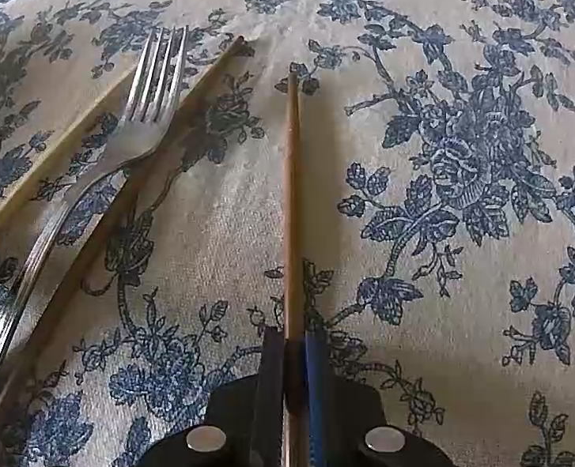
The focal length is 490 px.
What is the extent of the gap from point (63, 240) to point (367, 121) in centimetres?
11.4

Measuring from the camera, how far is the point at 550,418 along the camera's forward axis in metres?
0.11

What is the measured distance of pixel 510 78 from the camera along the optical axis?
18.0 centimetres

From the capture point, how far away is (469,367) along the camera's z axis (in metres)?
0.12

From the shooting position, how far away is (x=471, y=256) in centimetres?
14.1

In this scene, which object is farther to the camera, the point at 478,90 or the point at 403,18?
the point at 403,18

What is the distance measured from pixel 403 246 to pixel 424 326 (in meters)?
0.03

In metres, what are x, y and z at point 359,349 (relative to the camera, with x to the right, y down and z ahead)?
(0.019, 0.032, 0.129)

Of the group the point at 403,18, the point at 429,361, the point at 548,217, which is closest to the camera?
the point at 429,361

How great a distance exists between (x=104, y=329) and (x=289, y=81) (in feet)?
0.37

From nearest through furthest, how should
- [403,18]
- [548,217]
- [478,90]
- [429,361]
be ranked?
[429,361] < [548,217] < [478,90] < [403,18]

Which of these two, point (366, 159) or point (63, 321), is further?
point (366, 159)

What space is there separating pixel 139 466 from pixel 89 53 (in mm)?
196

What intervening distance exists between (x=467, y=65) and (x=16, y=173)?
0.19 metres

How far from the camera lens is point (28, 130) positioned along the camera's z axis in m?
0.18

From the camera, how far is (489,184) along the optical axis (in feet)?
0.50

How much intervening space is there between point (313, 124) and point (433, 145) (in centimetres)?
4.3

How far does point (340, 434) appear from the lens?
0.270 feet

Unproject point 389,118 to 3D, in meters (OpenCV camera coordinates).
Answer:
(0.037, -0.042, 0.171)

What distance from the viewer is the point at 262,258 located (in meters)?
0.14

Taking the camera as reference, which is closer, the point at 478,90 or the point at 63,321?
the point at 63,321

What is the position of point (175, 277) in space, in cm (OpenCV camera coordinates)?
(-3.4, 1.3, 14.4)

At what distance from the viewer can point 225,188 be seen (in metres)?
0.16
